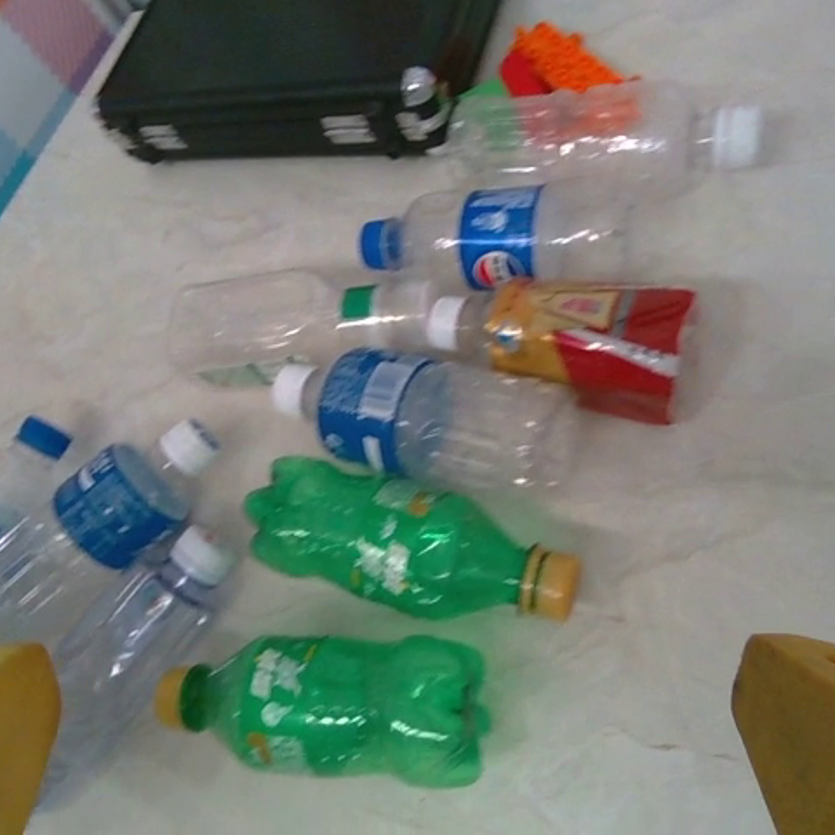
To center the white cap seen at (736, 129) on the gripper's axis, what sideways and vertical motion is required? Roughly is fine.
right: 174 mm, up: 53 mm
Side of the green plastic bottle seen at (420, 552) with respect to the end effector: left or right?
right
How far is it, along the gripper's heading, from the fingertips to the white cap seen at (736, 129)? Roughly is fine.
301 mm
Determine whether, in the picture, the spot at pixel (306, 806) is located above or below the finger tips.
below
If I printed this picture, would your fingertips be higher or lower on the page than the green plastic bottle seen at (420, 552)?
lower
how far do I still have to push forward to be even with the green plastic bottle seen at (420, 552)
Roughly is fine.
174 mm
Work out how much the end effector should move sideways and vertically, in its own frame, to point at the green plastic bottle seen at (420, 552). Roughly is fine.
right: 14 mm, down: 111 mm
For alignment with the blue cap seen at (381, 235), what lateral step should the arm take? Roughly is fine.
left: 4 mm
